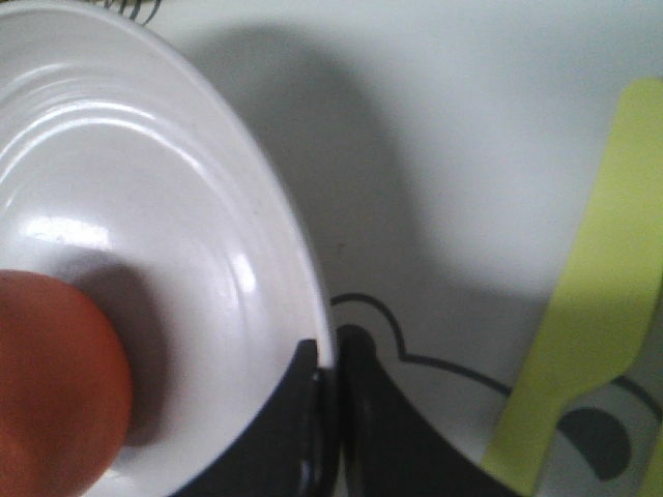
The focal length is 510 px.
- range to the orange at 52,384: 0.127m
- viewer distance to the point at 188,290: 0.150m
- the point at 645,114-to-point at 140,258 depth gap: 0.031m
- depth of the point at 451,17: 0.157m
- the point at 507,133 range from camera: 0.145m
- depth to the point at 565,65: 0.140m
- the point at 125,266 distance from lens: 0.159m
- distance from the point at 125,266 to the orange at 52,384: 0.043m
